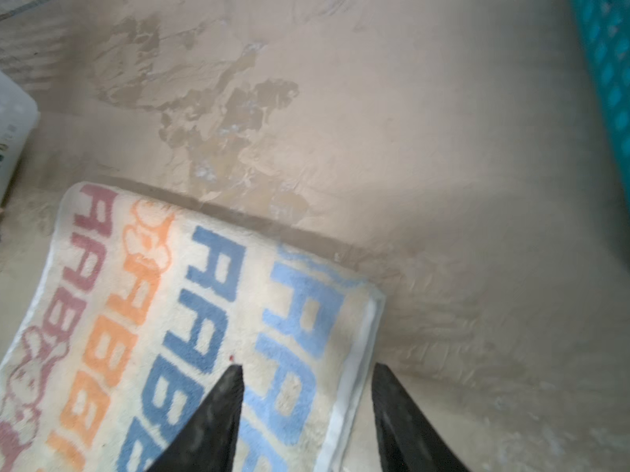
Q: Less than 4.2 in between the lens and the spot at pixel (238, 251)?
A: no
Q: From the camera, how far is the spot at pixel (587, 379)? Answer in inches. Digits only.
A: 4.4
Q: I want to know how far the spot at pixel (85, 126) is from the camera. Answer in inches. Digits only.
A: 10.2
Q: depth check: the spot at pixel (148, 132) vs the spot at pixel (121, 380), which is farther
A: spot at pixel (148, 132)
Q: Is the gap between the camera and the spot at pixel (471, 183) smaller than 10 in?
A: yes
